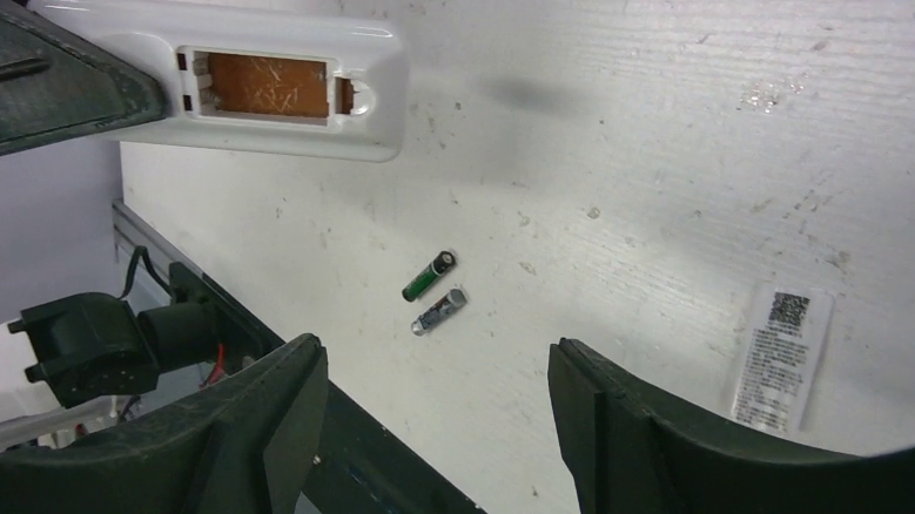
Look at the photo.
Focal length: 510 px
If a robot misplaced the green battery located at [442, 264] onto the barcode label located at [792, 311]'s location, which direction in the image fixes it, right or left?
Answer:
left
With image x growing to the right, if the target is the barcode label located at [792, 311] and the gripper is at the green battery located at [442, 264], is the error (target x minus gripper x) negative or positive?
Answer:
positive
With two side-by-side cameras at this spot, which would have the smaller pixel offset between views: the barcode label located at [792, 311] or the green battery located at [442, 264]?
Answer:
the green battery
